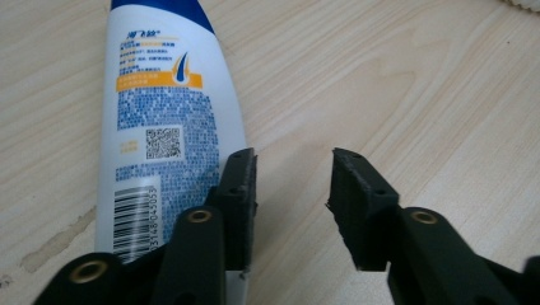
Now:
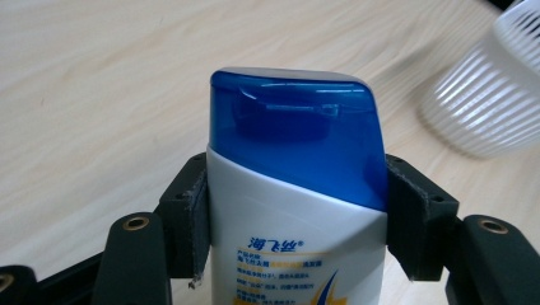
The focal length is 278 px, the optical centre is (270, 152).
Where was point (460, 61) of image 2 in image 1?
out of view
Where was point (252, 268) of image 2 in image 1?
moved
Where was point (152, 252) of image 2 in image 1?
on the gripper
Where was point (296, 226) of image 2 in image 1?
moved
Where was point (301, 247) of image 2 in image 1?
moved
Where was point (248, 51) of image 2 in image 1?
out of view
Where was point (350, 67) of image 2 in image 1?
out of view
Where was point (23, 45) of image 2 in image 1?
out of view
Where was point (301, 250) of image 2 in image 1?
moved
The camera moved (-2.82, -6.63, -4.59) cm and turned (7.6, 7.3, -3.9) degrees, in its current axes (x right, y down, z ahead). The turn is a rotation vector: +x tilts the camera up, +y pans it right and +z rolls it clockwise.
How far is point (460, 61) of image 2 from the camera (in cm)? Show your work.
Same point in image 1: out of view, so can't triangulate
Estimated depth ≈ 24.6 cm
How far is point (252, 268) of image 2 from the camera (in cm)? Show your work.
Same point in image 1: it moved, so can't triangulate
Estimated depth ≈ 7.6 cm
